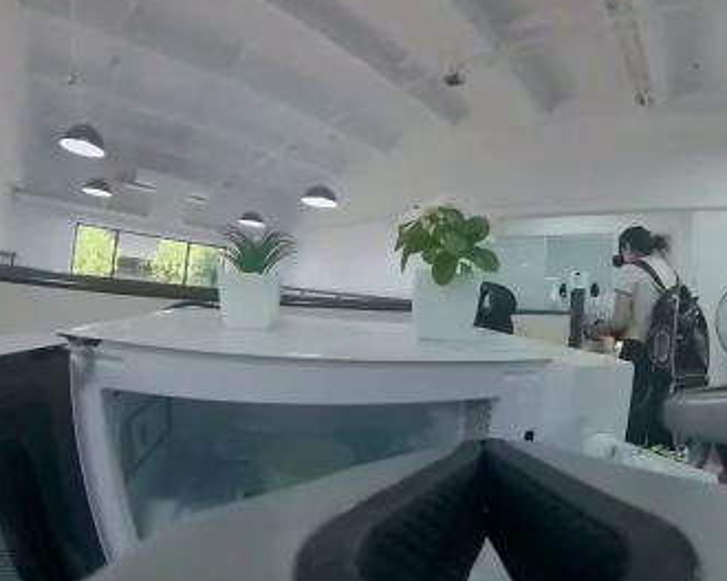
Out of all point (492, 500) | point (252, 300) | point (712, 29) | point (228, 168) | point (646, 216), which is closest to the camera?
point (492, 500)

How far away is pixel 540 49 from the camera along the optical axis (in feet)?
8.156

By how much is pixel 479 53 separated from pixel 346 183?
3217 mm

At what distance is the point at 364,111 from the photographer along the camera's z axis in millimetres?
4300

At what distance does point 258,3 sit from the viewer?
2.789 metres

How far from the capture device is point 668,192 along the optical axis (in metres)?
2.344

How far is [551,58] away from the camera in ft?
8.323

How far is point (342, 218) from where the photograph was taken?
567.3cm

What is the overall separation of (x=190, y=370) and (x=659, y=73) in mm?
4062

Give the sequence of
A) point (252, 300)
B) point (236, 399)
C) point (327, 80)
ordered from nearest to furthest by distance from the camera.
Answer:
point (236, 399) < point (252, 300) < point (327, 80)

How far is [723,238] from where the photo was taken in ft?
6.354

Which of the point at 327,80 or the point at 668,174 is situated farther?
the point at 327,80

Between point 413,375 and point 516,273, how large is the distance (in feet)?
13.137

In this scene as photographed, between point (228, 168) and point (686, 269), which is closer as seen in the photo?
point (686, 269)

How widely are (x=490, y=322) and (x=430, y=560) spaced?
1537 mm

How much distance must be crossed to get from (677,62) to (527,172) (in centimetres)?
209.5

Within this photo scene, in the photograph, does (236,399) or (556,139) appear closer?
(236,399)

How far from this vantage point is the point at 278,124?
4.715 metres

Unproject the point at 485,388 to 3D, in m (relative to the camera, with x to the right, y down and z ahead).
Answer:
(0.089, 0.077, 0.237)

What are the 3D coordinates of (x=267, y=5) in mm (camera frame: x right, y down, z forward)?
(-1160, -2744, 2802)

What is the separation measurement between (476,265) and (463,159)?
4.410 meters

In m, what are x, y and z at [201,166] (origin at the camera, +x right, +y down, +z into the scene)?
(-2.905, -2.073, 5.730)

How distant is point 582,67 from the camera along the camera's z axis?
2474 millimetres
